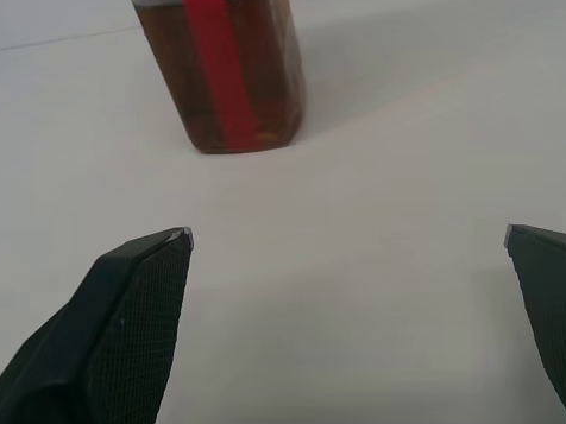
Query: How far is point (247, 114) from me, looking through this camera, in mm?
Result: About 174 millimetres from the camera.
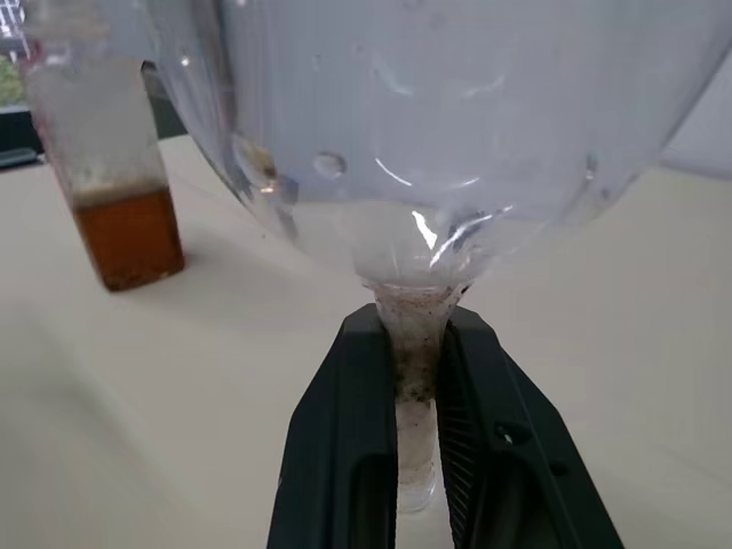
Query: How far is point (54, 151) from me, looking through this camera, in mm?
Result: About 246 millimetres from the camera.
